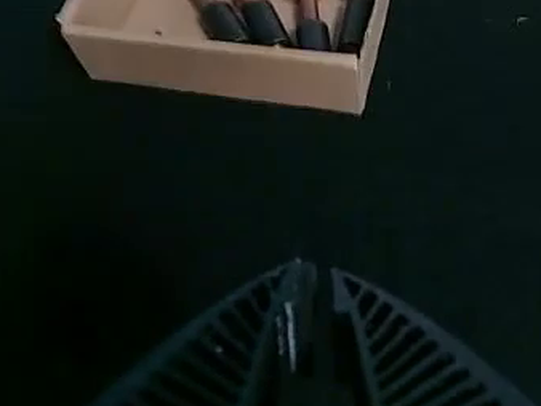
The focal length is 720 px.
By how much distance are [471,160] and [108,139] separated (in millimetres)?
189

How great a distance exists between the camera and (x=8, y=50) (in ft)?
1.42

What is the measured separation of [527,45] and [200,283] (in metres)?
0.21

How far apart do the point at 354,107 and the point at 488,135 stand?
70 mm

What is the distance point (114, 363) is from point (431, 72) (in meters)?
0.21

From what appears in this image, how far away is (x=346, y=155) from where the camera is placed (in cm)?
36.5

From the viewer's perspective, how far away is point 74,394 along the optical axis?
326 mm

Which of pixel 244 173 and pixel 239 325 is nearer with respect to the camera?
pixel 239 325

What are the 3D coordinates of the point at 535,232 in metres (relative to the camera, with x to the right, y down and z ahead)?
(0.122, 0.014, 0.327)

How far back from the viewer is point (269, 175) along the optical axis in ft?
1.21

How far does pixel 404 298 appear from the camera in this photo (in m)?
0.32

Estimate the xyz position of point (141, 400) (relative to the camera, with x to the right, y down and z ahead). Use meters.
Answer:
(-0.016, 0.025, 0.098)

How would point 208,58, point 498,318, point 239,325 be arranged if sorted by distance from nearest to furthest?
point 239,325 → point 498,318 → point 208,58

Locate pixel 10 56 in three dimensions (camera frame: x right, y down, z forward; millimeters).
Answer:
(-147, -84, 430)

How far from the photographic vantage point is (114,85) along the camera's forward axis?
0.41 meters

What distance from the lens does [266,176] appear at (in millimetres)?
367

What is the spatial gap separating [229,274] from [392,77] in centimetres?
13.8

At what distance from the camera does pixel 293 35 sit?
40.1cm

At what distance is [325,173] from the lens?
1.188 feet

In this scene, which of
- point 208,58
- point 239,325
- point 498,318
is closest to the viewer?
point 239,325

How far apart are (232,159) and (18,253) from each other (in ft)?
0.36

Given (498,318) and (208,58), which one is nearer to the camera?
(498,318)
